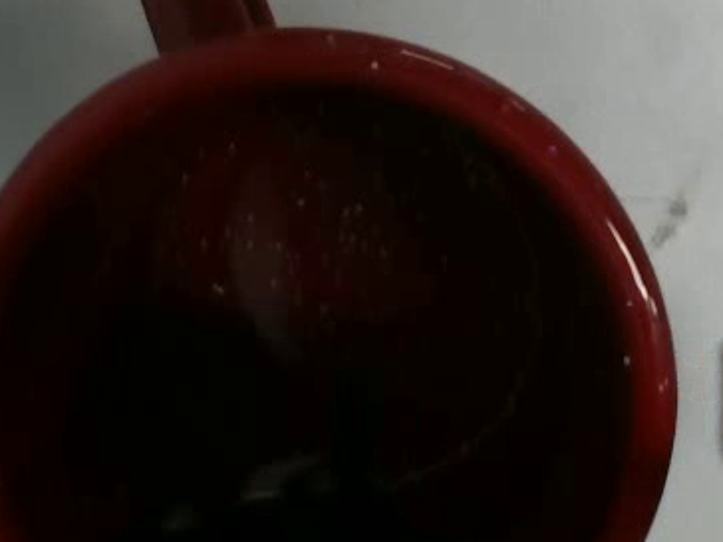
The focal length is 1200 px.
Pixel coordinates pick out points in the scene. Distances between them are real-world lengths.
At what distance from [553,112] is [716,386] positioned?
0.064 m

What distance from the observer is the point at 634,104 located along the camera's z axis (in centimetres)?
23.7

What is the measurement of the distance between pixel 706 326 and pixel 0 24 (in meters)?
0.153

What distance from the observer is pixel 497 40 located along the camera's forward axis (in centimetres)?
23.6

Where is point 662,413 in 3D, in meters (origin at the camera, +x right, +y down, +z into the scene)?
(0.041, 0.019, 0.163)

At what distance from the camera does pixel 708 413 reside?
0.803 ft

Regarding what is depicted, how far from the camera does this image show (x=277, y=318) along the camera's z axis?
0.707 ft

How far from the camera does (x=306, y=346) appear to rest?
0.216 meters

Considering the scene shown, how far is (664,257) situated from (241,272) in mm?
86

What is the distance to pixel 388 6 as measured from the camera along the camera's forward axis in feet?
0.774

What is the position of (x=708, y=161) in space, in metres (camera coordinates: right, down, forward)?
(0.068, -0.022, 0.238)

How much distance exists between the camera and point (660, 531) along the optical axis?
0.250 m

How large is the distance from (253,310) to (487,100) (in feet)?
0.248

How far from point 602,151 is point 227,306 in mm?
81

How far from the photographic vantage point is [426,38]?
0.237 metres

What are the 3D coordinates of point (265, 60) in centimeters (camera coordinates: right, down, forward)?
(-1.2, -2.7, 15.5)

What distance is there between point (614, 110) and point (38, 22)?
115 millimetres

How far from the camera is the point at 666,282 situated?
242 millimetres
